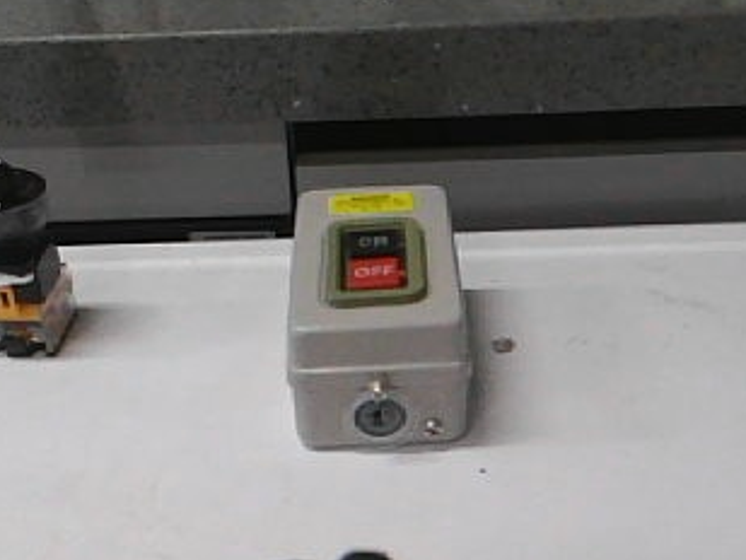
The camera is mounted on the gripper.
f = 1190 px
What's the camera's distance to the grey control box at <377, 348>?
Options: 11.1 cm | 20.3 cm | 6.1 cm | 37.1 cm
37.1 cm
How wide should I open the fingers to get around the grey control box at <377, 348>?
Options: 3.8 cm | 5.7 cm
5.7 cm
